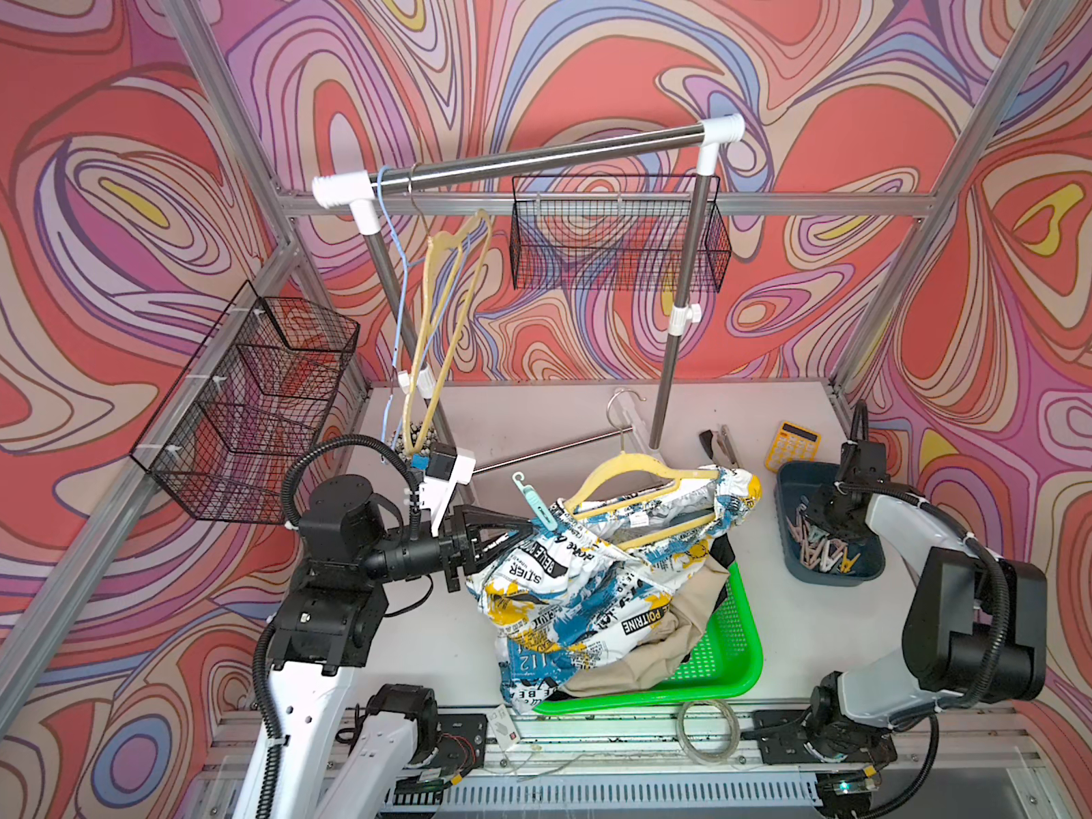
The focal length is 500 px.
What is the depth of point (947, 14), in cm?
72.5
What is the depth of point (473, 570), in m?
0.543
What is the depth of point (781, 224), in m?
0.974
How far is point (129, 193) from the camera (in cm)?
62.4
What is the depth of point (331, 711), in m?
0.432
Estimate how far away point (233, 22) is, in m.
0.718
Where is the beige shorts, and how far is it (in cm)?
(656, 657), 72.0 cm
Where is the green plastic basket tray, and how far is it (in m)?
(724, 660), 0.820 m
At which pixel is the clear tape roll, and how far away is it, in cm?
(691, 753), 72.5 cm
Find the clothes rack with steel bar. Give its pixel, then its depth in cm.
(364, 191), 48.7 cm
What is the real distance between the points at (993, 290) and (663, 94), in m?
0.615
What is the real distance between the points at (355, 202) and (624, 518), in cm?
46.3
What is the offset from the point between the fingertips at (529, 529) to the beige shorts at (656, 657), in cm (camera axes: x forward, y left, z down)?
14.7, -16.9, 21.3
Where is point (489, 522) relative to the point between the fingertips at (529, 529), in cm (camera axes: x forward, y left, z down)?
-3.0, 4.1, -1.3
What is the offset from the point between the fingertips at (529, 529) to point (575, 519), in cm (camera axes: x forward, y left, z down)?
2.2, -5.3, -0.8
